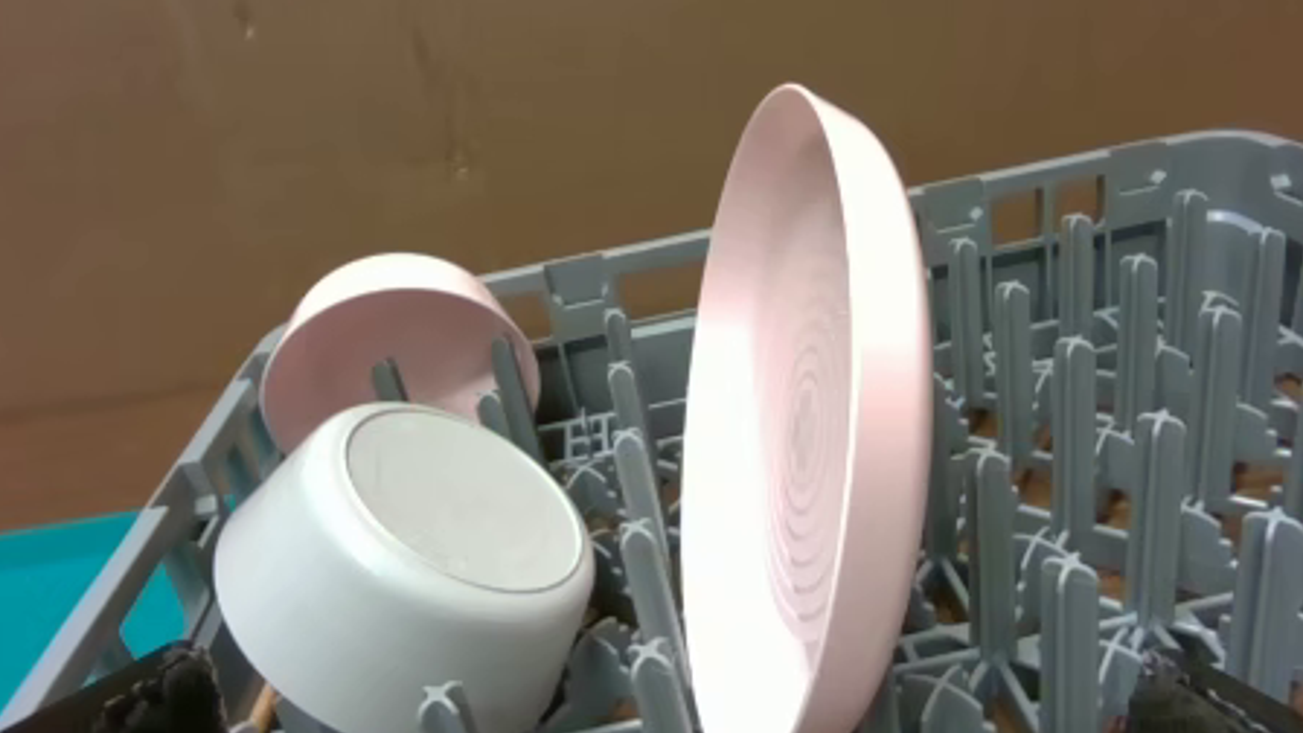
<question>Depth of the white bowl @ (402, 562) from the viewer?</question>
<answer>0.256 metres</answer>
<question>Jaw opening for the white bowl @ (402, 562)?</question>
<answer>0.107 metres</answer>
